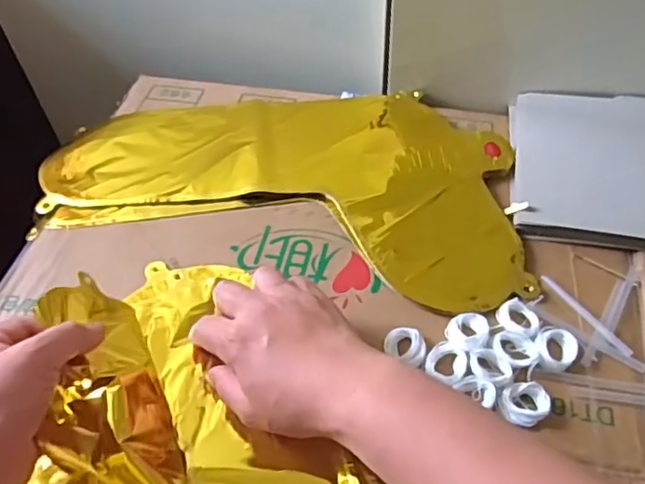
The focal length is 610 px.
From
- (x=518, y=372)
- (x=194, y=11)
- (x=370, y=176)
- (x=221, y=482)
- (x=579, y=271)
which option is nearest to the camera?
(x=221, y=482)

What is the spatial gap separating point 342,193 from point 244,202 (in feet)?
0.273

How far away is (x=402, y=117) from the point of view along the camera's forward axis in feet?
1.850

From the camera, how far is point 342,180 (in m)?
0.515

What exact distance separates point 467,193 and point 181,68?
1.363ft

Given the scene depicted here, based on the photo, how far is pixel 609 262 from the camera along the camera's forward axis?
46.3cm

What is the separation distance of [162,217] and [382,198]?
18.5cm

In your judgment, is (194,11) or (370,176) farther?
(194,11)

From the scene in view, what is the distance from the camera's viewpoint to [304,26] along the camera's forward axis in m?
0.652

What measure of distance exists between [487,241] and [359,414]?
211 millimetres

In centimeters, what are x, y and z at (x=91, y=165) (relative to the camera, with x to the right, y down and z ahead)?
(-20.9, -7.0, 55.0)

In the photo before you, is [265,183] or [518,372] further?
[265,183]

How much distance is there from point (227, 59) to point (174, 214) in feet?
0.914

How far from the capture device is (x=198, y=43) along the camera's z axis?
0.714 metres

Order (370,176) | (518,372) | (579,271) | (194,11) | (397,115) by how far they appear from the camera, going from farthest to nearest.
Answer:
(194,11) → (397,115) → (370,176) → (579,271) → (518,372)

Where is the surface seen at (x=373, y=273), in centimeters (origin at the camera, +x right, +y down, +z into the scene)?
(3.9, 2.4, 45.9)

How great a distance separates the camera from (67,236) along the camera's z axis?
49.9 centimetres

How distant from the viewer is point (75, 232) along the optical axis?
50.2cm

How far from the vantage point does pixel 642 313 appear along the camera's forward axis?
434mm

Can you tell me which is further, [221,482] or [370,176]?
[370,176]

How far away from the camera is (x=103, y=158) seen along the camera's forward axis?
0.554m

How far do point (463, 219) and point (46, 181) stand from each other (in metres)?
0.364

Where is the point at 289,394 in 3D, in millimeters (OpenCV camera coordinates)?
(-18, 82, 327)
